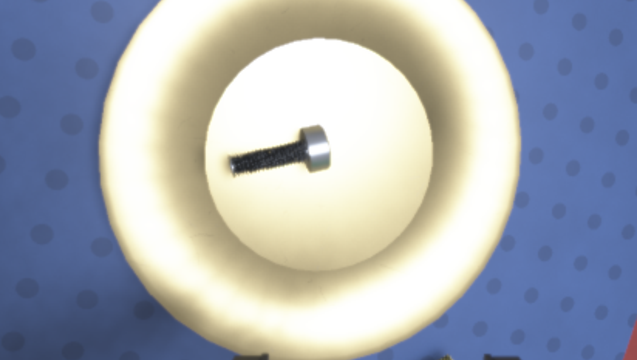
Q1. How far does the camera sit from the plate at <384, 122>?
A: 23.6cm B: 95.9cm C: 11.7cm D: 47.5cm
A1. A

Q2. How far does the camera sit from pixel <136, 142>?
A: 34.5cm B: 20.8cm C: 7.5cm D: 12.5cm
A2. B

Q3. How far does the camera sit from the bolt at <289, 153>?
A: 11.5cm B: 21.5cm C: 6.1cm
A3. B

Q4. How far does the camera sit from pixel <374, 257>?
A: 24.3cm B: 11.5cm
A4. A

Q5. How far does the camera sit from pixel <173, 224>?
A: 36.3cm B: 21.6cm C: 12.9cm
A5. B

